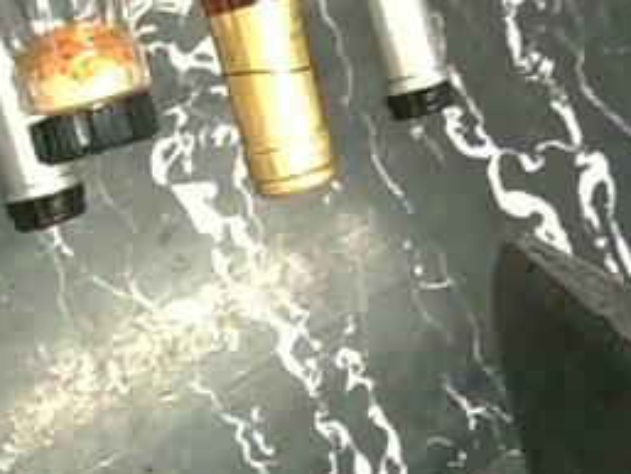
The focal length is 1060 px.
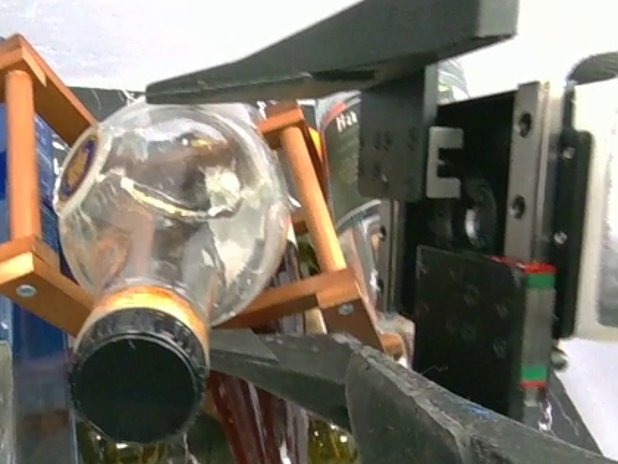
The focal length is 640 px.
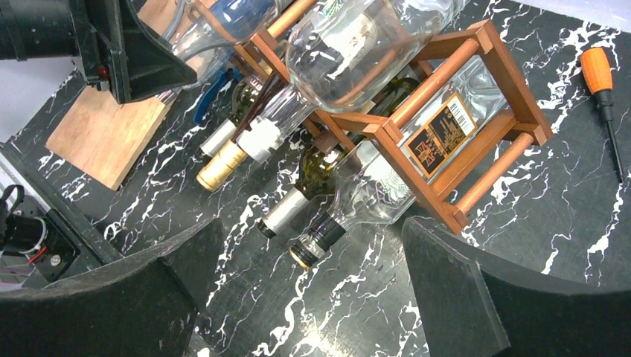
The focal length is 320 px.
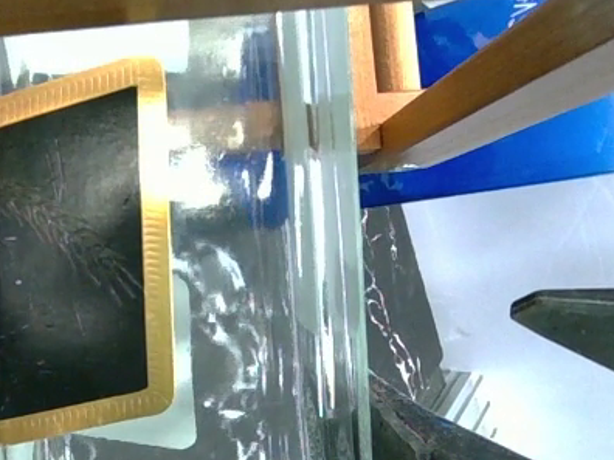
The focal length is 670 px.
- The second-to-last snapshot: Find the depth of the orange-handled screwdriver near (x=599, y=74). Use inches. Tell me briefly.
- Depth: 16.7 inches.
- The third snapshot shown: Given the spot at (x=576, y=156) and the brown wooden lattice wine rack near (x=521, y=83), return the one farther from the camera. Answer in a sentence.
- The spot at (x=576, y=156) is deeper.
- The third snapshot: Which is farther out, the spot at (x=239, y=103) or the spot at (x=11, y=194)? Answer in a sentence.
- The spot at (x=11, y=194) lies farther out.
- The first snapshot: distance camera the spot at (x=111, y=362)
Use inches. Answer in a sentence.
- I'd estimate 18.3 inches.
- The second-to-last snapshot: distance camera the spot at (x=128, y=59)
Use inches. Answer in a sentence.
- The spot at (x=128, y=59) sits about 10.8 inches away.
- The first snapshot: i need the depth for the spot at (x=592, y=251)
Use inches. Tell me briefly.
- 22.0 inches.
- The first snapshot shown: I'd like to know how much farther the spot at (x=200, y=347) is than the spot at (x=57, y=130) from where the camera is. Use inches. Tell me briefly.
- 10.3 inches, approximately.
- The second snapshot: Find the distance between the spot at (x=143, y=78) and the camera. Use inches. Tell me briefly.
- Around 26.0 inches.
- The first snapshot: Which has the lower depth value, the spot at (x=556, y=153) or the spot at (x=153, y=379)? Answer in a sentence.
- The nearer one is the spot at (x=153, y=379).
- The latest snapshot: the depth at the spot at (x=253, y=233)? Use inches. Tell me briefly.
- About 4.2 inches from the camera.
